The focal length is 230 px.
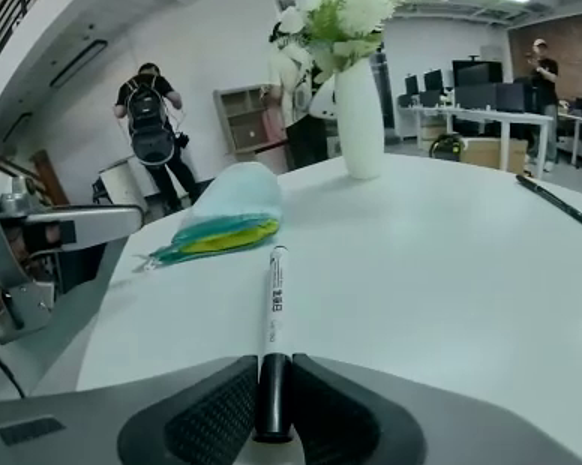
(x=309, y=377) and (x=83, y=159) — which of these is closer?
(x=309, y=377)

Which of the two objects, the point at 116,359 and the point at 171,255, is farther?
the point at 171,255

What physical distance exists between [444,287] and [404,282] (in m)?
0.03

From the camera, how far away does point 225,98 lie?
1945 mm

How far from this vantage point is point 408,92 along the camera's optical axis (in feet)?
12.24

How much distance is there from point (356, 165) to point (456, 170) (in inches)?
7.00

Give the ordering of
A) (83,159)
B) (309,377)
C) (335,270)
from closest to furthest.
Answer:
(309,377)
(335,270)
(83,159)

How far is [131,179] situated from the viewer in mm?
2517

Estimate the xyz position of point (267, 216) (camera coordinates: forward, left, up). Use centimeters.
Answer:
(26.1, 2.7, 1.8)

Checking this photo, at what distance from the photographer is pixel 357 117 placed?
1.101 ft

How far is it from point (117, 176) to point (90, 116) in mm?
1380

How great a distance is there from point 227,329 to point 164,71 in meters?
3.48

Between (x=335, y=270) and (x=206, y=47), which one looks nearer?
(x=335, y=270)

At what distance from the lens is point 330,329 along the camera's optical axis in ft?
0.45

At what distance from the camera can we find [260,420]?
8.5 centimetres

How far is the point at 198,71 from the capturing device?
7.871 ft

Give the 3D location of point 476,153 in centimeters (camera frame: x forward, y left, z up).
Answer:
(175.2, -171.4, 74.1)

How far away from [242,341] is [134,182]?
10.595ft

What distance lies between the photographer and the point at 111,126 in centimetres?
261.0

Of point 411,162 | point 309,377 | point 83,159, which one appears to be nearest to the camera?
point 309,377

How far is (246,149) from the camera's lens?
2.10 m

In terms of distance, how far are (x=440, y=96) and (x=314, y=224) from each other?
3539mm

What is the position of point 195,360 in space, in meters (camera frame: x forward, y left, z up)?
(0.130, 0.063, -0.085)
